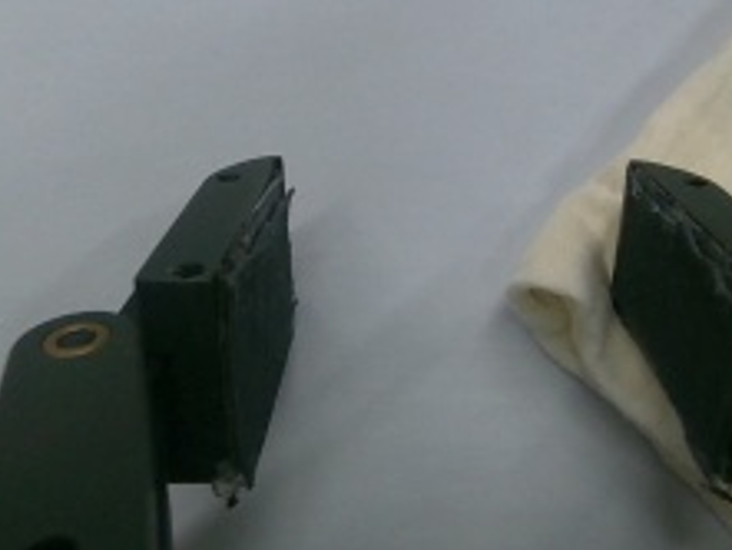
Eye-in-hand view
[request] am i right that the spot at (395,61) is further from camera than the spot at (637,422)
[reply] yes
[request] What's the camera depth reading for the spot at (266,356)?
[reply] 89 mm
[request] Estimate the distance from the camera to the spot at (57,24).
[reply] 137 mm
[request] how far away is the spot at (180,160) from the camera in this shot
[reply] 125 mm
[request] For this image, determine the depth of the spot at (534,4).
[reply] 150 mm
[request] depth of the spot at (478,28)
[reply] 146 mm
